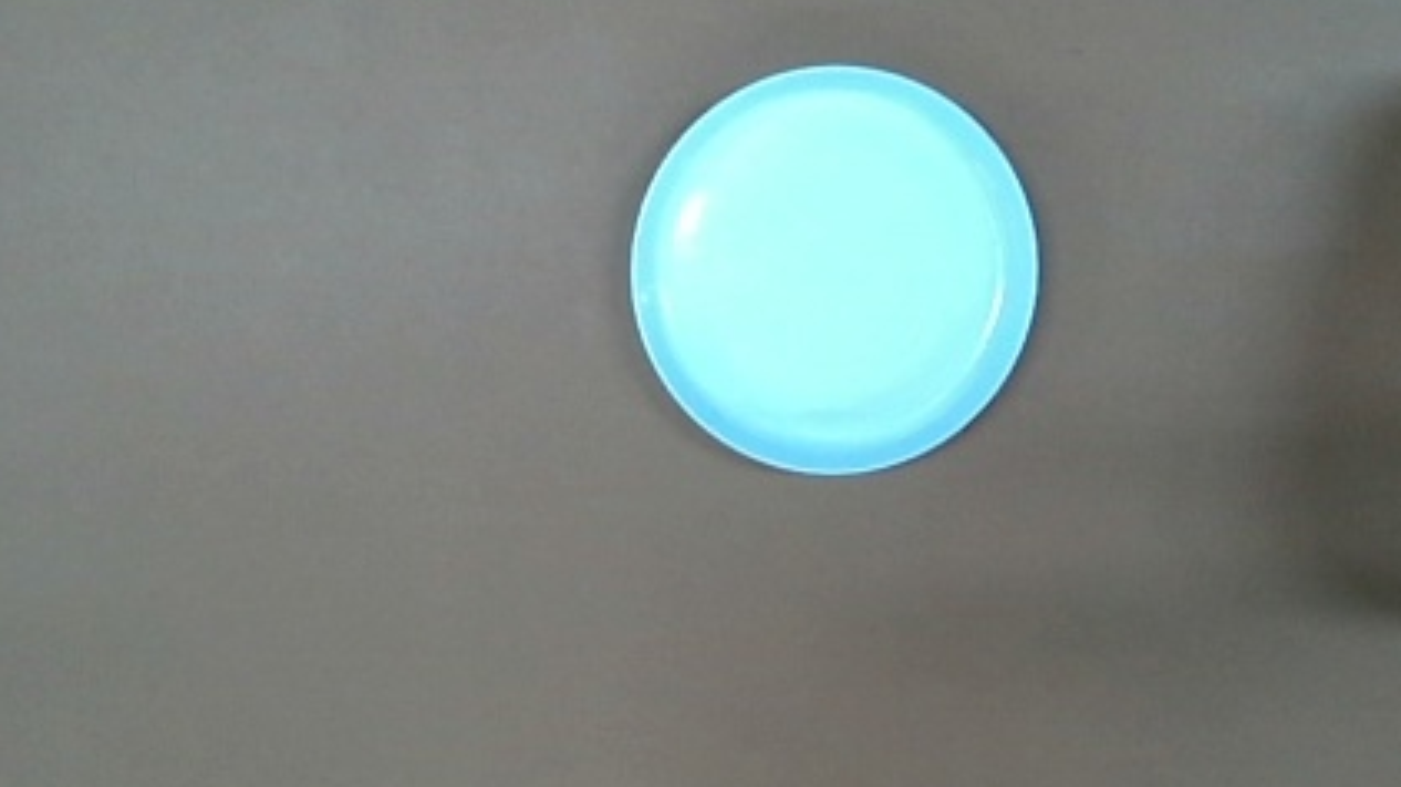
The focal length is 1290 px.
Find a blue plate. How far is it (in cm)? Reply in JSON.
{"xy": [834, 250], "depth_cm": 59.9}
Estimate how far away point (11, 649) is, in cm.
64.4
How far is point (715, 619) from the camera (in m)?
0.631
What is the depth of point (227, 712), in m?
0.645
